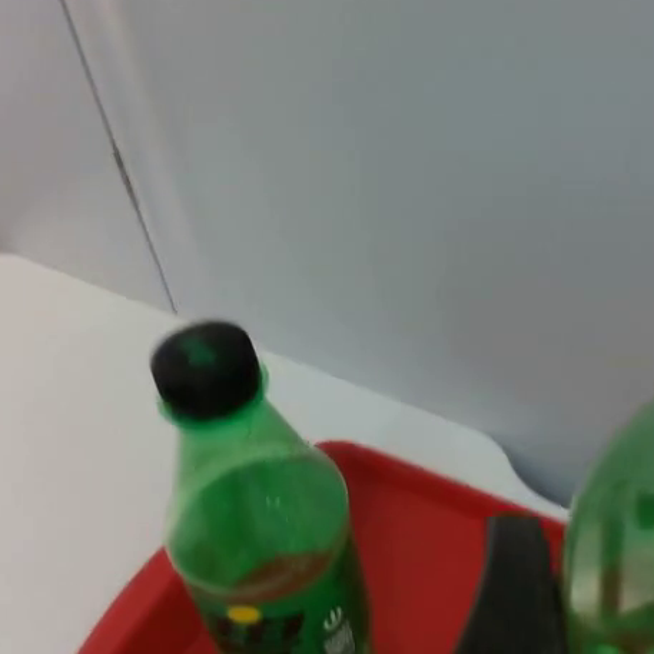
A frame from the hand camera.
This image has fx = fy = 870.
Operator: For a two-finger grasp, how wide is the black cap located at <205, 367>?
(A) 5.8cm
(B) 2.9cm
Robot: B
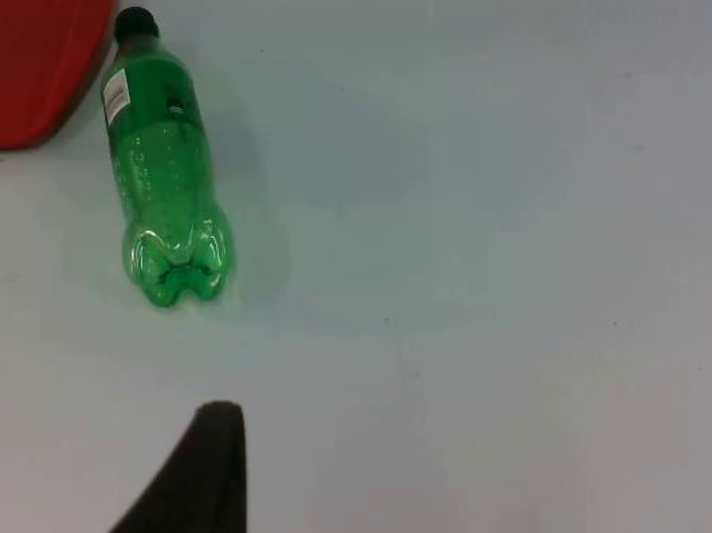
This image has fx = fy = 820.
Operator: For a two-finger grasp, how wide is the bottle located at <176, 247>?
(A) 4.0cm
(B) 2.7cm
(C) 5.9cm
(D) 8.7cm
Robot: C
